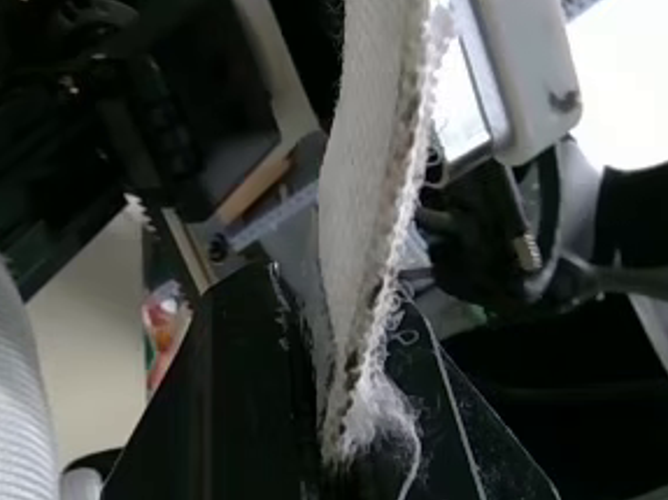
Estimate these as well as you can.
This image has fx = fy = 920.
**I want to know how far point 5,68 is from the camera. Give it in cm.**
16.7 cm

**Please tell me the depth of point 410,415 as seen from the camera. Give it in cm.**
6.9 cm

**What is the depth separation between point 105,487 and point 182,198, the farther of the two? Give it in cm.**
9.3 cm

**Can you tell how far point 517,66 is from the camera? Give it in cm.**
16.3 cm

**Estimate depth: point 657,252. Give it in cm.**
34.7 cm

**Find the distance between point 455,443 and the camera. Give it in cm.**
6.7 cm

